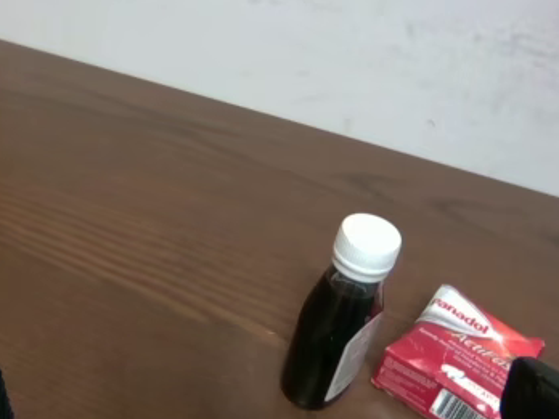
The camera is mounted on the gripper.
Only counting the approach direction, the white cap is forward of the fingertip plane by 0.135 metres.
Only counting the approach direction, the red box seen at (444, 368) is forward of the fingertip plane by 0.147 metres.
The lateral correction needed for the white cap is to the right.
The side offset from the fingertips to the red box works out to 0.112 metres to the right.
